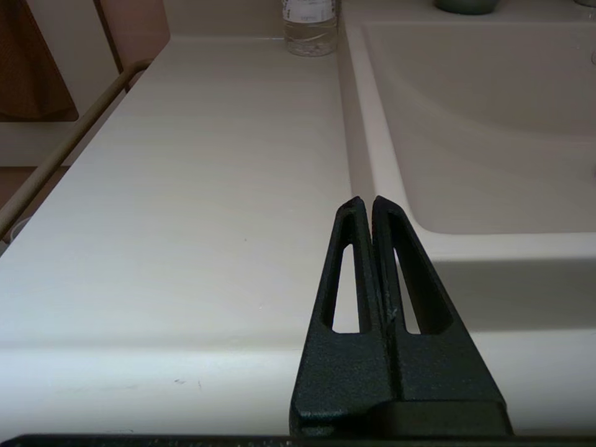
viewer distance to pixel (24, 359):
21 cm
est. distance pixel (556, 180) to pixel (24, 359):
46 cm
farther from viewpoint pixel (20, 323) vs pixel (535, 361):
pixel (20, 323)
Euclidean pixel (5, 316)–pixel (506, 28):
50 cm
